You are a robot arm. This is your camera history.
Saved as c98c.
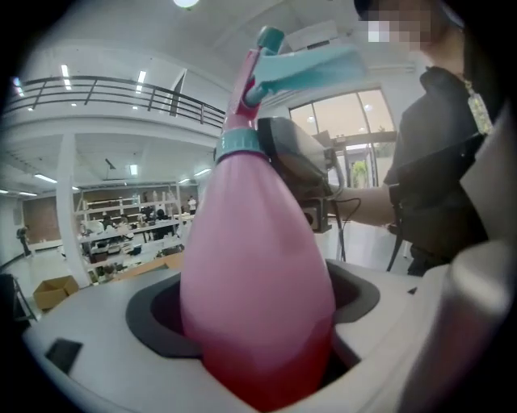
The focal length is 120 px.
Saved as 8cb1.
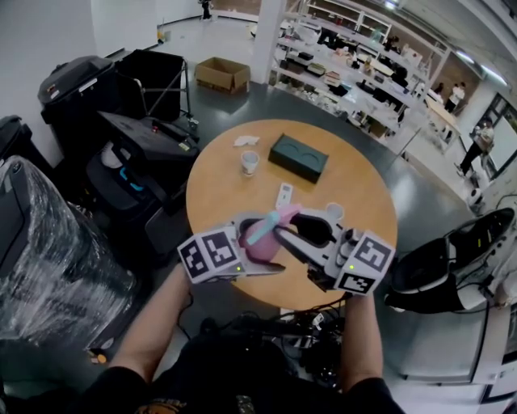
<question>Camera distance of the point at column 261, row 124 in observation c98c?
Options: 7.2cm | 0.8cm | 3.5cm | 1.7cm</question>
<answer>7.2cm</answer>
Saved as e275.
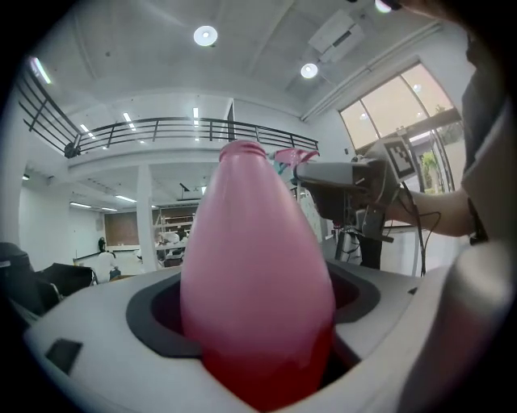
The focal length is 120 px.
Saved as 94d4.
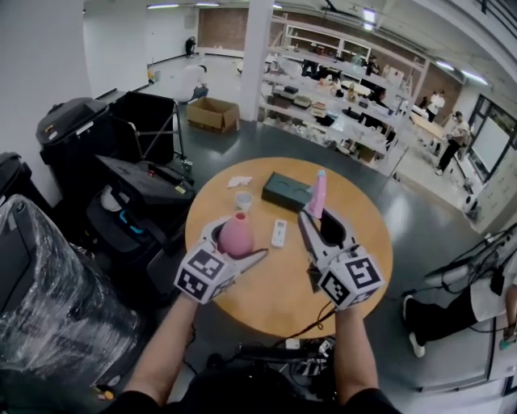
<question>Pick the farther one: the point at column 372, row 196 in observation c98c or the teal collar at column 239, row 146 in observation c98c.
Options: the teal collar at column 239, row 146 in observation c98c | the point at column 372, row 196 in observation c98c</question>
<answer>the point at column 372, row 196 in observation c98c</answer>
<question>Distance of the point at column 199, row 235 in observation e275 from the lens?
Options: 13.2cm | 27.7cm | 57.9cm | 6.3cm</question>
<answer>6.3cm</answer>
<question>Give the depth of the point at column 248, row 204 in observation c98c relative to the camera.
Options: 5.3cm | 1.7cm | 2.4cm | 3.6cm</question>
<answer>5.3cm</answer>
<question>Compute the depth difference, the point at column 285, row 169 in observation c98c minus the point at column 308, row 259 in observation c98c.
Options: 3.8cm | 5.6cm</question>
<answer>3.8cm</answer>
